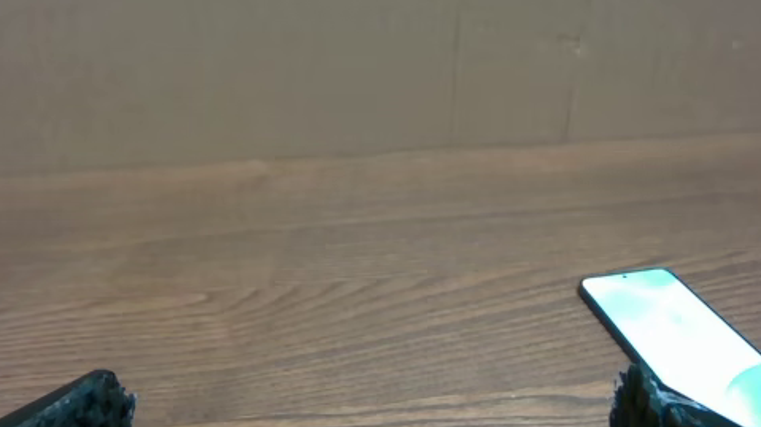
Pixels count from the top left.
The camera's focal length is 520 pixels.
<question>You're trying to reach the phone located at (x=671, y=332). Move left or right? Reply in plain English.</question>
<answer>Right, I think.</answer>
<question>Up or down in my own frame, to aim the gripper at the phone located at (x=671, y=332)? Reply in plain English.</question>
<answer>The gripper should go down.</answer>
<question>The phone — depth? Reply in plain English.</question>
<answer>33.6 cm from the camera.</answer>
